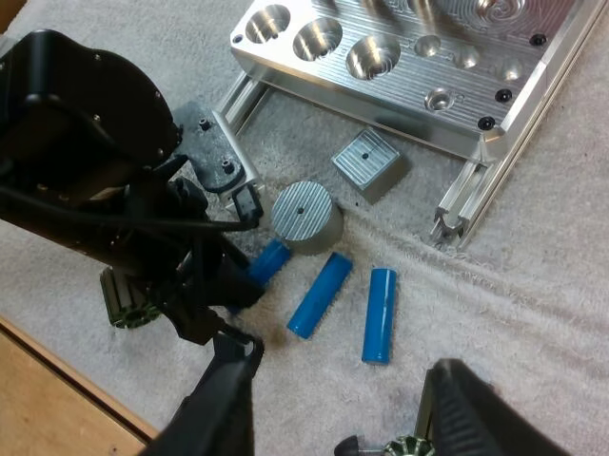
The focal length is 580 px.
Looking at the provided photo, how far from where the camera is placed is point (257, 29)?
1.576 ft

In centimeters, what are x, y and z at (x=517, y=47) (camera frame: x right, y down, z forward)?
(13.4, -12.5, 38.3)

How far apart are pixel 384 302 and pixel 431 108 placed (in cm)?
13.5

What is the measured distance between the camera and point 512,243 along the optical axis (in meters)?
0.393

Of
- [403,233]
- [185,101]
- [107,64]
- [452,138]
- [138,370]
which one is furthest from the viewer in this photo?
[185,101]

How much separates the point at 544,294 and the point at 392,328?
10.0cm

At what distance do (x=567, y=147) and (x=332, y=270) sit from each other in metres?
0.184

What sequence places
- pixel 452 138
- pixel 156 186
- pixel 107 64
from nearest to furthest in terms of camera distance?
pixel 107 64
pixel 156 186
pixel 452 138

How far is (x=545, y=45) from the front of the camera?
1.239 feet

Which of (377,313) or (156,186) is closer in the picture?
(156,186)

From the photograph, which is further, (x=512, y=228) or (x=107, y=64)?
(x=512, y=228)

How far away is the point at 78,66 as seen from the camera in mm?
238

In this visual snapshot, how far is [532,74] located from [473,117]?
0.046m

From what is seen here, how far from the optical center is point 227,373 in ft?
0.342

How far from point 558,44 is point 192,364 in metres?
0.340

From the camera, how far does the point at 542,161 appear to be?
0.408 metres

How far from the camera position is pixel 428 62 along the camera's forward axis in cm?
40.3

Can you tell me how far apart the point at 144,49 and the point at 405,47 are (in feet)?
1.021

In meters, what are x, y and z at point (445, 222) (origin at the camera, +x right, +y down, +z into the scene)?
(0.091, -0.010, 0.396)

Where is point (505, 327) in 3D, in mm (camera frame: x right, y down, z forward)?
(124, 58, 373)

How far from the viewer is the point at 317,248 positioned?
432 millimetres

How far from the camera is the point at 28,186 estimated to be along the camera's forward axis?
0.831 feet

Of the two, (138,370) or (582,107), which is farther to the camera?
(138,370)
